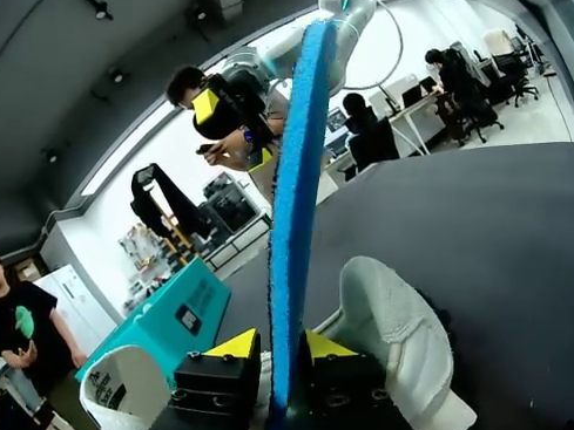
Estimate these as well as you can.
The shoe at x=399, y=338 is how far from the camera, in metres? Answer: 0.075 metres
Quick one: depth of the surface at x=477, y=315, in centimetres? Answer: 14.1 centimetres
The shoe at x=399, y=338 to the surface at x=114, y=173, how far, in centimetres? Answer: 383.7 centimetres
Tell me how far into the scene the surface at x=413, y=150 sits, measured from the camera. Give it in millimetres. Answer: 3095 millimetres
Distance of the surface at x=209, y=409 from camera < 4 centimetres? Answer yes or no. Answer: no
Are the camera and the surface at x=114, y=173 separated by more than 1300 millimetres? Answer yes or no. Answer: yes
